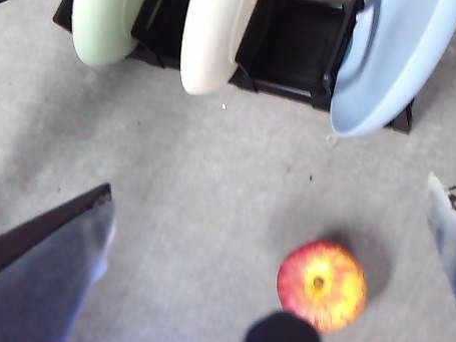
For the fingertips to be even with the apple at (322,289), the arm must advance 16.4 cm.
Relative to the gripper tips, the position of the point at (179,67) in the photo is higher.
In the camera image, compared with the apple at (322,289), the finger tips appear higher.
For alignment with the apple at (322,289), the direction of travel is right.
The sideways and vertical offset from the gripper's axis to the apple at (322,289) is 3.7 cm right and 18.6 cm down.
